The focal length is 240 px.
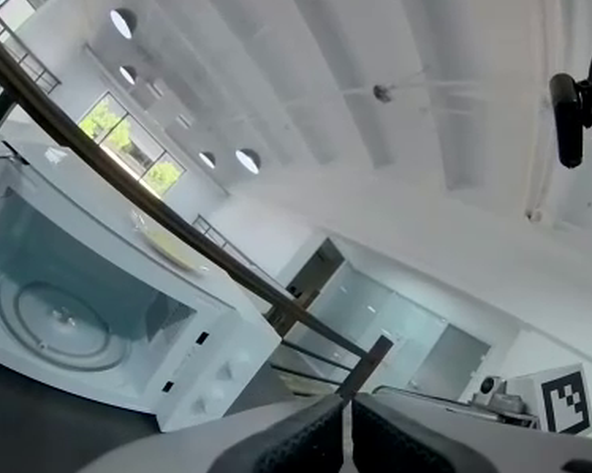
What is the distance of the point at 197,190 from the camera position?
6.279m

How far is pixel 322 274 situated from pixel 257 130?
10.954 ft

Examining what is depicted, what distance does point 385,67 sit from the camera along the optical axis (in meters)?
2.496

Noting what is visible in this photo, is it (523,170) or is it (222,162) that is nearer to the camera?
(523,170)

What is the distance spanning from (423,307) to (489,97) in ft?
11.484

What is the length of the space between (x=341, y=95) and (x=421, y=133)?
1.244 m

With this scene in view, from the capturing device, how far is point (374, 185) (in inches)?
149.23

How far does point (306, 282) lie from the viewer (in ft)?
15.609

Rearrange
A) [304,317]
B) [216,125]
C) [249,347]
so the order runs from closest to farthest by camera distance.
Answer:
1. [249,347]
2. [304,317]
3. [216,125]

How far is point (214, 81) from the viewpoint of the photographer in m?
4.542

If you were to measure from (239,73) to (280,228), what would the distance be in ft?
9.801

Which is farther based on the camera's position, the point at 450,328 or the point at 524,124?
the point at 450,328

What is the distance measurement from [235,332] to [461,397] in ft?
13.983

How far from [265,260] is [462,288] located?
138.74 inches

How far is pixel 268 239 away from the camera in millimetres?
4981

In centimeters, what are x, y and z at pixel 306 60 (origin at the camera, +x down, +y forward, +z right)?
(-249.4, 313.9, 5.1)

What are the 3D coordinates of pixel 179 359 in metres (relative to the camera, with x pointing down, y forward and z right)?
(0.179, 0.330, -0.184)

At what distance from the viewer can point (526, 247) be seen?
1.948 metres

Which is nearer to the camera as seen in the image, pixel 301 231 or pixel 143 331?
pixel 143 331

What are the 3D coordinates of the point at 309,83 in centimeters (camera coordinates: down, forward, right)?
(-229.9, 339.9, 12.3)

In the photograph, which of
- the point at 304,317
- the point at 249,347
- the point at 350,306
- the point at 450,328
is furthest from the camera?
the point at 350,306

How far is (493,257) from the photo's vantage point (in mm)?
2128

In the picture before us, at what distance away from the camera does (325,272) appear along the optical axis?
4.991 m
